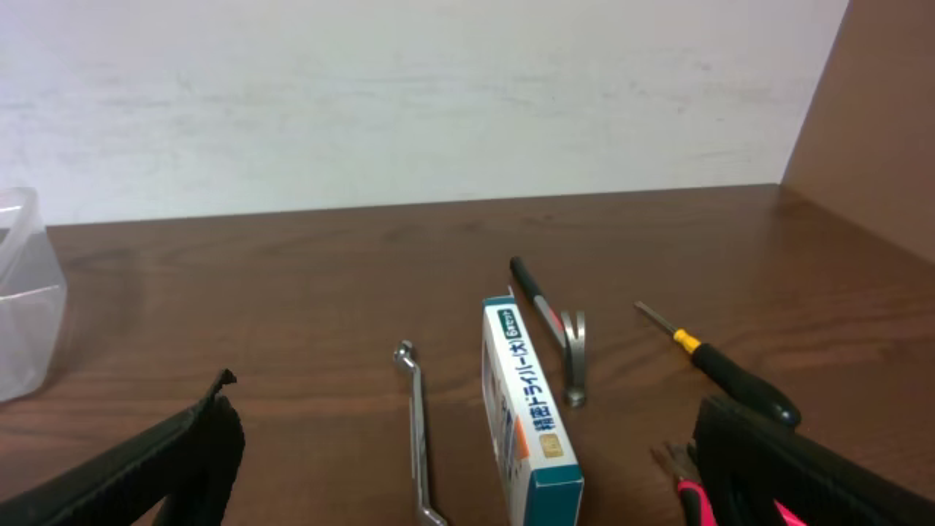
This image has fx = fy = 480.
Operator: Would shifting the black-handled screwdriver at [723, 371] to the right, in the camera's view, reduce its clearance from the silver wrench at [420, 430]?
Robot: No
Operator: For the slowest grab of the black-handled screwdriver at [723, 371], should the gripper parked at the left or right edge of the picture be used?
Robot: Left
